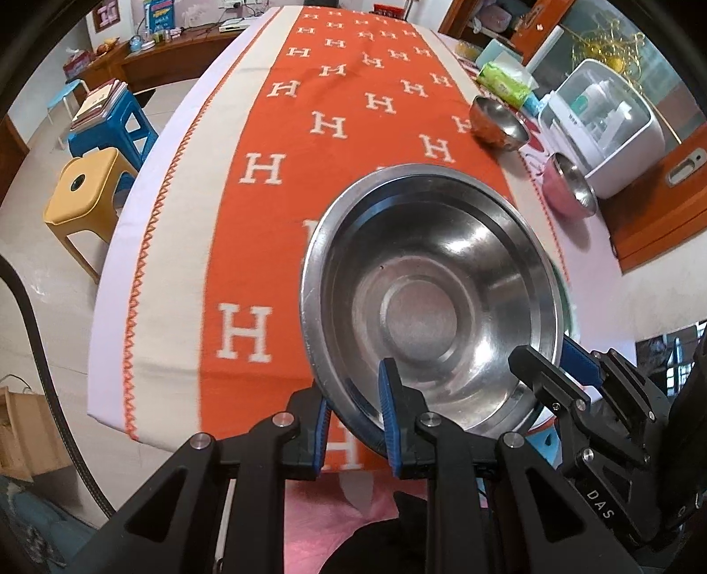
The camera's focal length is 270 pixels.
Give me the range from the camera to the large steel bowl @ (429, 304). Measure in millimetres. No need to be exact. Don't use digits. One hundred sixty-three millimetres
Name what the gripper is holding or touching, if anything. A large shiny metal bowl.
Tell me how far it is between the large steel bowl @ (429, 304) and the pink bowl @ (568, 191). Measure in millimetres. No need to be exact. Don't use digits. Three hundred fifty-six millimetres
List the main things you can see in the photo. There is a metal bowl, black gripper jaws, a table with an orange and cream cloth, smaller bowls, a white container, and some plastic stools.
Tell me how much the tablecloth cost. Can't tell from a photo.
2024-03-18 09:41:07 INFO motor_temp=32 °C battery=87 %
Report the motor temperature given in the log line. 32 °C
